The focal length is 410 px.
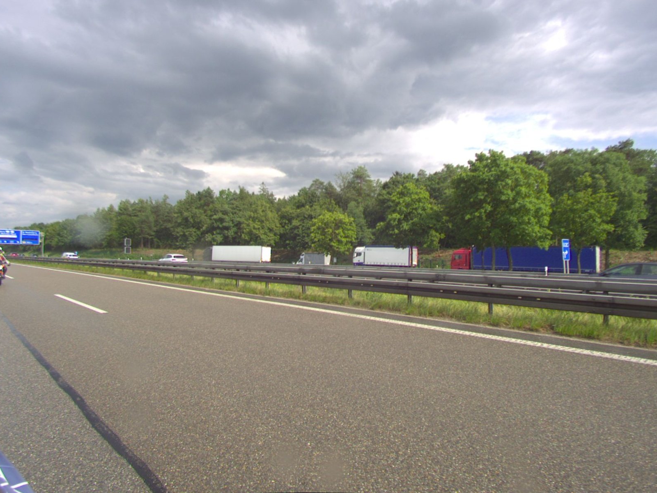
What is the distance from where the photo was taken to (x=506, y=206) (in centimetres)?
4093

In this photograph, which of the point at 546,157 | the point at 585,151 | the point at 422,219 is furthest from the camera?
the point at 546,157

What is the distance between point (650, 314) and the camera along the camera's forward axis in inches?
257

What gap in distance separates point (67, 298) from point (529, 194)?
34493mm

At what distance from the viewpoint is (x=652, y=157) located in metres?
75.0

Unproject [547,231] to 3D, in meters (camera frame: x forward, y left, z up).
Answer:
(36.41, -18.94, 1.26)

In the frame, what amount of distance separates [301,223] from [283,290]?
209 ft

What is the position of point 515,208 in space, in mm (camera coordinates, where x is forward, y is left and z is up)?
(34636, -15504, 3019)

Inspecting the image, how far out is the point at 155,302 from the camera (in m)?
12.1

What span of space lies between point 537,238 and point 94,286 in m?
34.1

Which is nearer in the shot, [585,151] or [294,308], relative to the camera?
[294,308]

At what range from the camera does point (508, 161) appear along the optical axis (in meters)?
38.4

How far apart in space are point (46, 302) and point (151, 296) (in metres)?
3.05

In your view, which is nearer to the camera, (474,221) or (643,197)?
(474,221)

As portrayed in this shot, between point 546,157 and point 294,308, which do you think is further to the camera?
point 546,157

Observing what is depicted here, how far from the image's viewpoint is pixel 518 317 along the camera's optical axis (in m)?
8.11

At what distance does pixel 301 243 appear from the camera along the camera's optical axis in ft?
256

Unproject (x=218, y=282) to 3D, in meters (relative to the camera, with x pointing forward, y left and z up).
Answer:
(17.43, 4.73, -1.50)

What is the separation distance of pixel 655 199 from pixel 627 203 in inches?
753

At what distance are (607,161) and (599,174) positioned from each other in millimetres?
2262

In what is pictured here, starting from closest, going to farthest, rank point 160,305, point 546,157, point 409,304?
point 409,304 → point 160,305 → point 546,157

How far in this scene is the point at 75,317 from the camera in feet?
29.7

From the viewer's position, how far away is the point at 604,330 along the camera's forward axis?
6.63m
